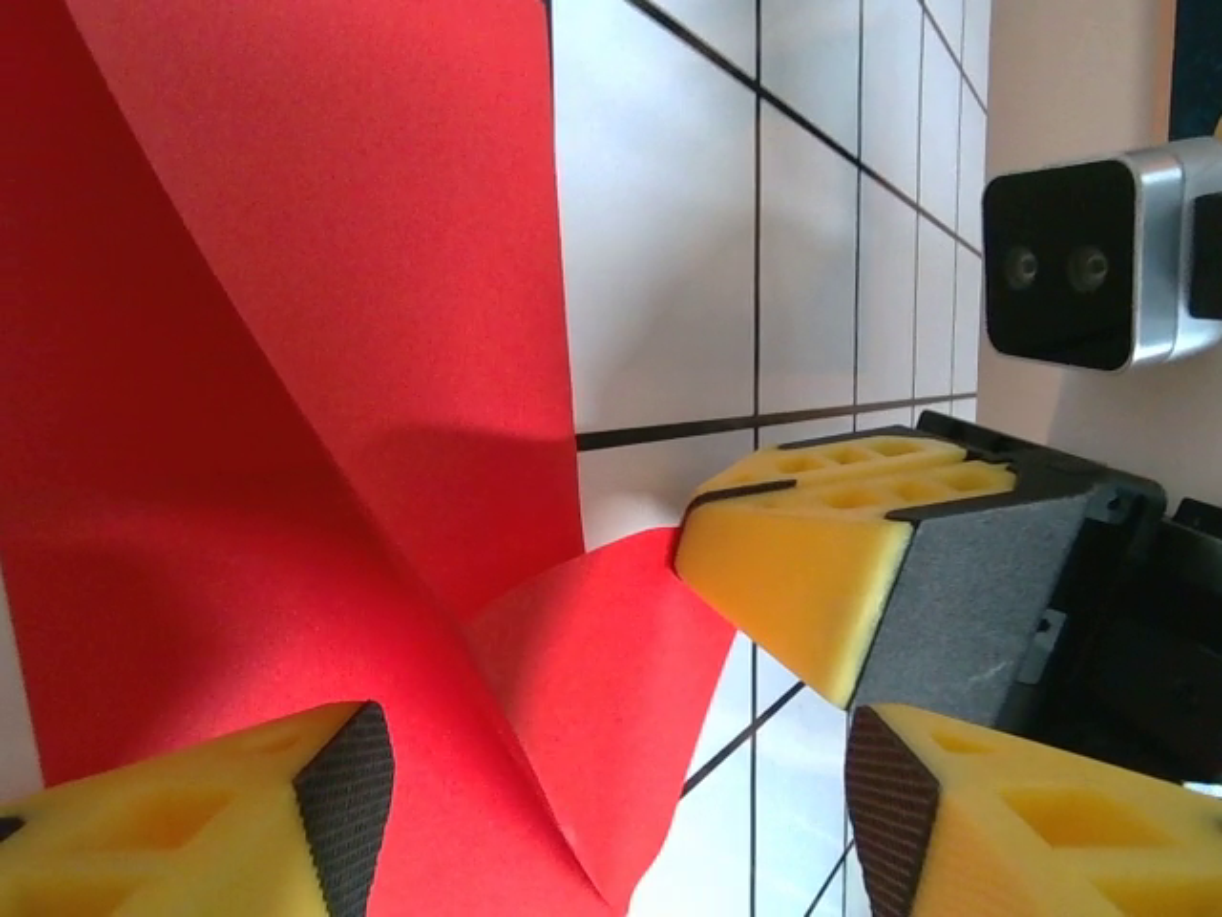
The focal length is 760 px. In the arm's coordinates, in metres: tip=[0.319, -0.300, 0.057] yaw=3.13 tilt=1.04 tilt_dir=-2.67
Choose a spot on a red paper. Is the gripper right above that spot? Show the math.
Red paper: at (287, 457)
Where the gripper would land: (370, 671)
Offset right in the picture ≈ -0.013 m
Offset up in the picture ≈ 0.035 m
Picture right, in the arm's axes = (cos(yaw), sin(yaw)) = (cos(3.13), sin(3.13)) = (-1.000, 0.012)
Picture up, in the arm's axes = (-sin(yaw), cos(yaw)) = (-0.012, -1.000)
Move = offset right * picture right + offset up * picture up = -0.013 * (-1.000, 0.012) + 0.035 * (-0.012, -1.000) = (0.013, -0.035) m
Goal = tip + move = (0.319, -0.300) + (0.013, -0.035) = (0.332, -0.335) m
Distance to move = sqrt(0.013^2 + (-0.035)^2) = 0.037 m
Lined up (within 0.02 m)? 0.037 >= 0.02, so no
